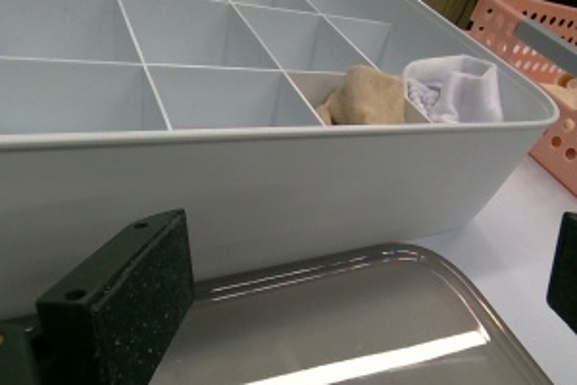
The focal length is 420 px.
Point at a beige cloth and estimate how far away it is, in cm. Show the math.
Position in the image: (366, 102)
Edges: (331, 95), (402, 95)
Apparent size = 402 − 331 = 71 px
True size ≈ 3.6 cm
Depth = focal length × true size / apparent size = 420 × 3.6 / 71 = 21.3 cm
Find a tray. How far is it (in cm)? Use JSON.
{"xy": [118, 104], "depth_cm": 17.2}
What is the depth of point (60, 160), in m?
0.098
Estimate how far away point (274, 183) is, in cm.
13.7
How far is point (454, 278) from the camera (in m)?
0.205
